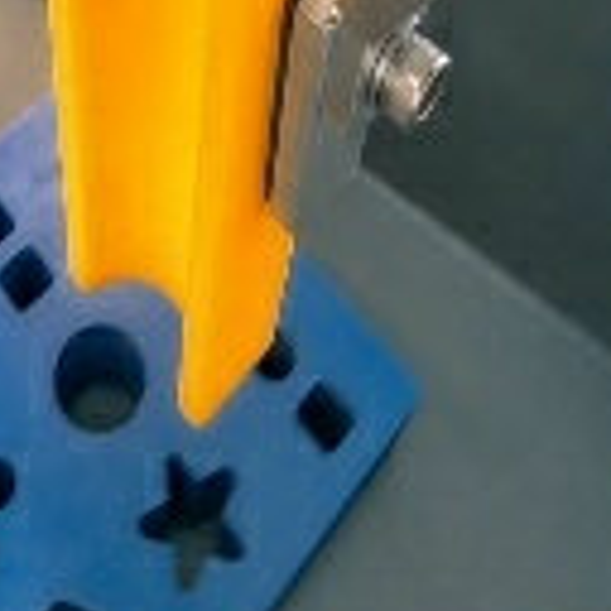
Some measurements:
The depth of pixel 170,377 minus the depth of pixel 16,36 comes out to -12.8 centimeters.
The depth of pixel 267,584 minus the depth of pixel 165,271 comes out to 14.8 centimeters.
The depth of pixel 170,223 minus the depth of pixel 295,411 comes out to -19.5 centimeters.
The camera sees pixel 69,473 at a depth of 32.4 centimeters.
